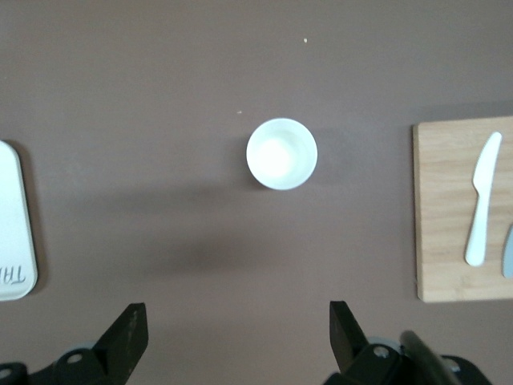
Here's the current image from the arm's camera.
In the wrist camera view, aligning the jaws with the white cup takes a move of 4 cm right and 9 cm up.
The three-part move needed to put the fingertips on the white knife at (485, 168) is 30 cm right, 7 cm up and 24 cm forward.
